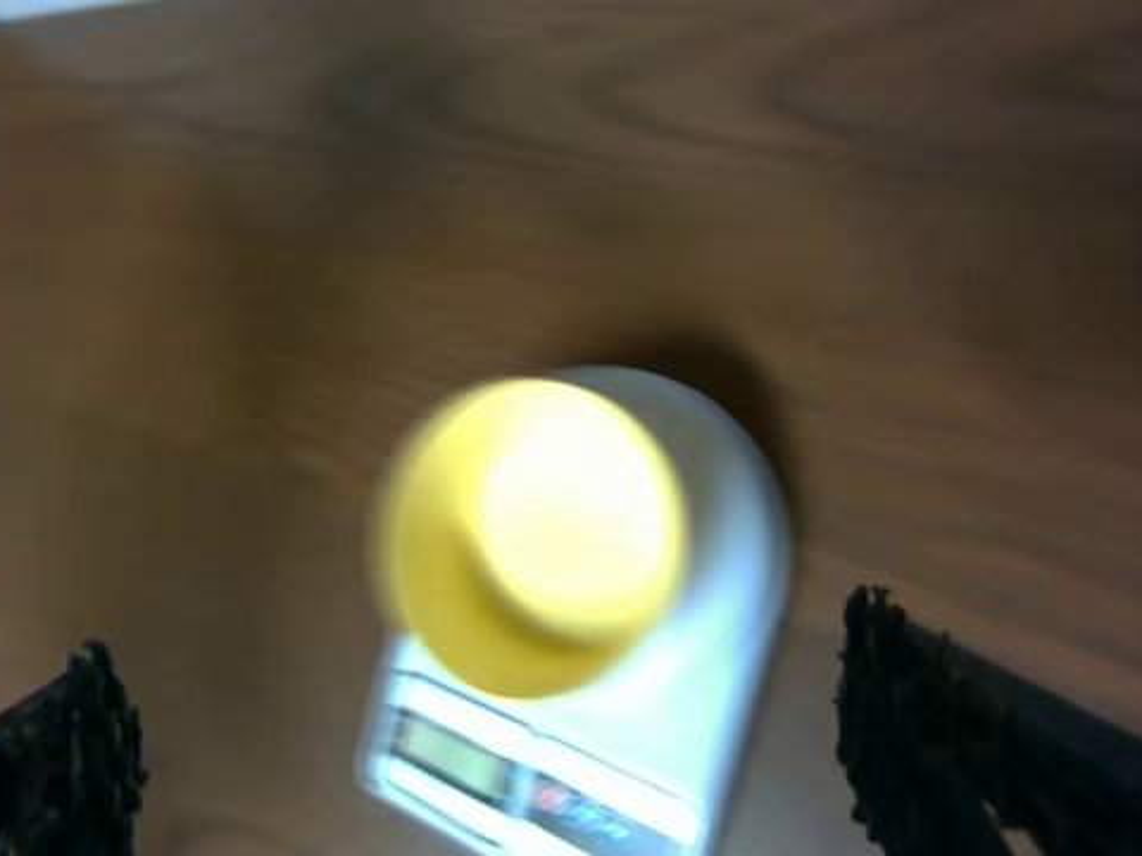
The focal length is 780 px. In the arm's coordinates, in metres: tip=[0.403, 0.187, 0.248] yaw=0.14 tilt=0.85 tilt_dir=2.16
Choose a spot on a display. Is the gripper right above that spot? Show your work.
Display: at (431, 747)
Where the gripper would land: (731, 688)
Offset right in the picture ≈ -0.134 m
Offset up in the picture ≈ -0.028 m
Picture right, in the arm's axes = (cos(yaw), sin(yaw)) = (cos(0.14), sin(0.14)) = (0.990, 0.140)
Picture up, in the arm's axes = (-sin(yaw), cos(yaw)) = (-0.140, 0.990)
Move = offset right × picture right + offset up × picture up = -0.134 × (0.990, 0.140) + (-0.028) × (-0.140, 0.990) = (-0.129, -0.046) m
New position = tip + move = (0.403, 0.187) + (-0.129, -0.046) = (0.274, 0.141) m
Length of the move = √((-0.129)² + (-0.046)²) = 0.137 m
Lined up (within 0.02 m)? 0.137 ≥ 0.02, so no
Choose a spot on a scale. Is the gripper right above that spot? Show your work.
Scale: at (591, 771)
Where the gripper would land: (731, 688)
Offset right in the picture ≈ -0.058 m
Offset up in the picture ≈ -0.033 m
Picture right, in the arm's axes = (cos(yaw), sin(yaw)) = (cos(0.14), sin(0.14)) = (0.990, 0.140)
Picture up, in the arm's axes = (-sin(yaw), cos(yaw)) = (-0.140, 0.990)
Move = offset right × picture right + offset up × picture up = -0.058 × (0.990, 0.140) + (-0.033) × (-0.140, 0.990) = (-0.053, -0.041) m
New position = tip + move = (0.403, 0.187) + (-0.053, -0.041) = (0.350, 0.146) m
Length of the move = √((-0.053)² + (-0.041)²) = 0.067 m
Lined up (within 0.02 m)? 0.067 ≥ 0.02, so no
